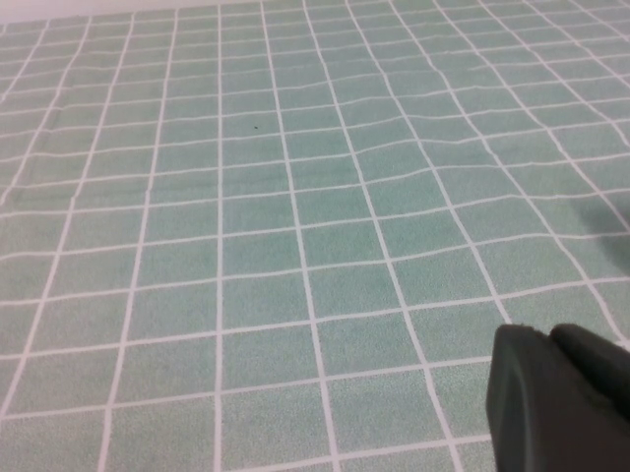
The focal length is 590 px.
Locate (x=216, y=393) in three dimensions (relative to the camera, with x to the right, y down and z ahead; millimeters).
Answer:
(-44, 68, 272)

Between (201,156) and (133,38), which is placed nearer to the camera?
(201,156)

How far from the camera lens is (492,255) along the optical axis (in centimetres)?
33.1

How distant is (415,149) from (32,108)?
13.25 inches

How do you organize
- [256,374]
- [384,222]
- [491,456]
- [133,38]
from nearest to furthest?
[491,456]
[256,374]
[384,222]
[133,38]

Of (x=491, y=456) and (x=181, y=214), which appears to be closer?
(x=491, y=456)

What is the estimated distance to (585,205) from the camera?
35.9 cm

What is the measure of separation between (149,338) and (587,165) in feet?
0.965

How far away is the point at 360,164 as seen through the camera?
414 millimetres

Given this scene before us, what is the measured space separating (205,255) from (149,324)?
0.058m

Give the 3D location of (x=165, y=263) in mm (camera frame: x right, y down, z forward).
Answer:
(-85, 11, 348)

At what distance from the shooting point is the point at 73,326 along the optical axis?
0.312m

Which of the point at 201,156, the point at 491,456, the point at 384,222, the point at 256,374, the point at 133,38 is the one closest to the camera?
the point at 491,456

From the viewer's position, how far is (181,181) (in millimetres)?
415

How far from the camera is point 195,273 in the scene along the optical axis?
33.8cm

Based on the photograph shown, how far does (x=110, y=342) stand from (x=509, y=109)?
0.335 m

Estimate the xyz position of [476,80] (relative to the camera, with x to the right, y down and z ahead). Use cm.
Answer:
(13.9, -13.8, 50.2)

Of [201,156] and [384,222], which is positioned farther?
[201,156]

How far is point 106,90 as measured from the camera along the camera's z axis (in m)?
0.541

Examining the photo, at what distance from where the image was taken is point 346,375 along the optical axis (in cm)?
27.4

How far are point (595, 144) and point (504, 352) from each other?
0.364m

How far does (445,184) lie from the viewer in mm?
388

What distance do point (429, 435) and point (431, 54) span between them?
0.399m
